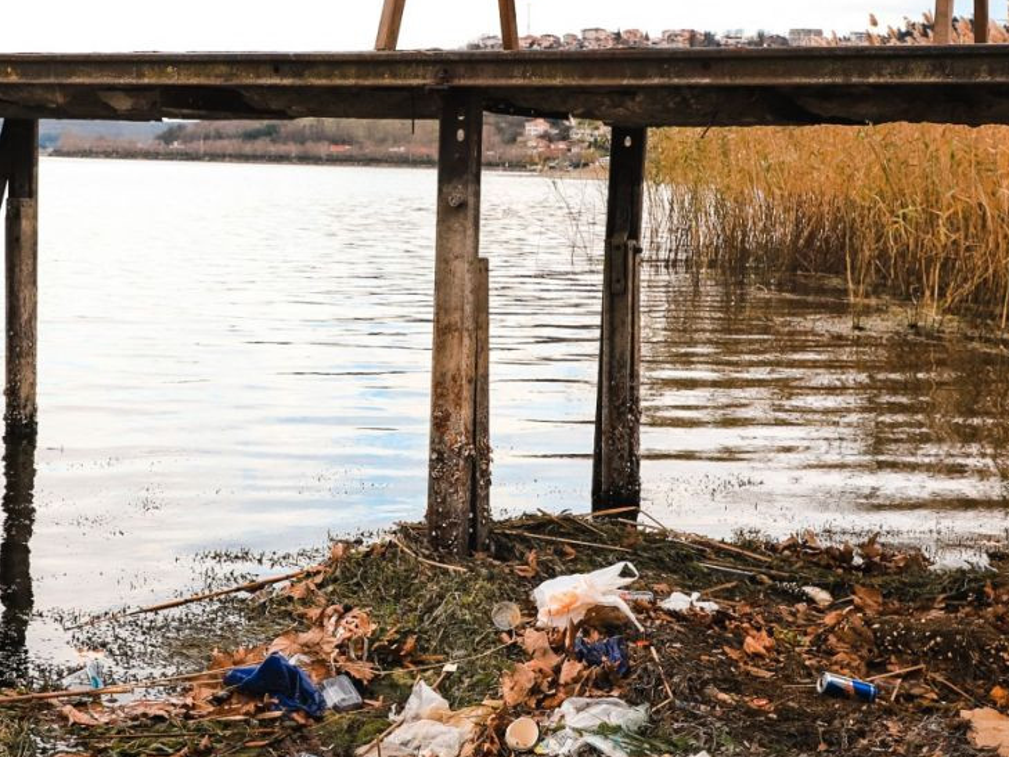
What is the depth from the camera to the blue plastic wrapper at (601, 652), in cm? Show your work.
Edge pixels: (574, 654), (628, 654)
Actual size across the view ~ 18.5 cm
Size in pixels = 628 - 574 = 54 px
Focal length ~ 1550 px
Depth = focal length * actual size / size in pixels = 1550 * 18.5 / 54 = 531.0 cm
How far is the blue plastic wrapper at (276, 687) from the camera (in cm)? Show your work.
Edge pixels: (227, 671), (325, 710)
Actual size across the view ~ 37.7 cm
Size in pixels = sqrt((325 - 227)**2 + (710 - 671)**2) = 105 px
Depth = focal length * actual size / size in pixels = 1550 * 37.7 / 105 = 556.5 cm
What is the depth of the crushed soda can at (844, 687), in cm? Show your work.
Edge pixels: (817, 682), (879, 692)
Actual size across the view ~ 20.6 cm
Size in pixels = sqrt((879 - 817)**2 + (692 - 682)**2) = 63 px
Depth = focal length * actual size / size in pixels = 1550 * 20.6 / 63 = 506.8 cm
